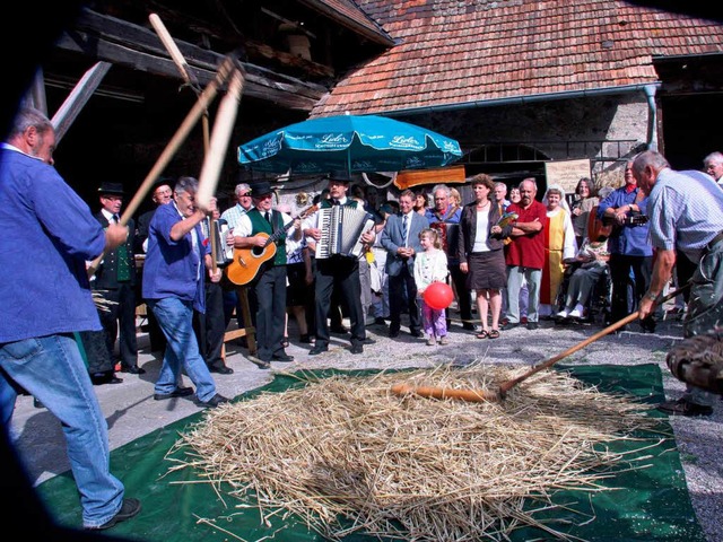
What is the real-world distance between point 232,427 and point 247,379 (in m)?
1.84

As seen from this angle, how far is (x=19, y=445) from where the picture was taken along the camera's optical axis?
4254mm

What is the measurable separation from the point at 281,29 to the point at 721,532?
10.9 meters

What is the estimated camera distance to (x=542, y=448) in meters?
3.42

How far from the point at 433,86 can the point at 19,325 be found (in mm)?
9910

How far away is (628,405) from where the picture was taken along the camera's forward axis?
166 inches

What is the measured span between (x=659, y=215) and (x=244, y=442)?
10.8 feet

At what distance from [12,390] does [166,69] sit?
19.9ft

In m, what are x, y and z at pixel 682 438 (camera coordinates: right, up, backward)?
(2.10, -1.10, -3.72)

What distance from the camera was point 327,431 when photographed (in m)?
3.71

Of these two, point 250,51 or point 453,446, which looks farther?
point 250,51

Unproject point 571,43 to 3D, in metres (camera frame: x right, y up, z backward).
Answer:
(4.01, 4.36, -10.88)

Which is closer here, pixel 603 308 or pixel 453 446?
pixel 453 446

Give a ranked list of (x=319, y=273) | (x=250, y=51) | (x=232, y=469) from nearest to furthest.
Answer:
(x=232, y=469) → (x=319, y=273) → (x=250, y=51)

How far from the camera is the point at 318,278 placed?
689 centimetres

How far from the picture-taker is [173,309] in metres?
4.69

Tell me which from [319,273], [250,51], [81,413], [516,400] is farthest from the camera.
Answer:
[250,51]

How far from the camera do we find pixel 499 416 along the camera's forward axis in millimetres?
3803

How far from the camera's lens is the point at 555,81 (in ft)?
33.7

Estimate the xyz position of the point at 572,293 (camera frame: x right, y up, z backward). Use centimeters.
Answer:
(292, -30, -786)

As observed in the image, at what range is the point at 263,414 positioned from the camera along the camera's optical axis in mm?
4086

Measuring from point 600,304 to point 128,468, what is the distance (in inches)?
254

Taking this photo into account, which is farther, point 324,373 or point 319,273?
point 319,273
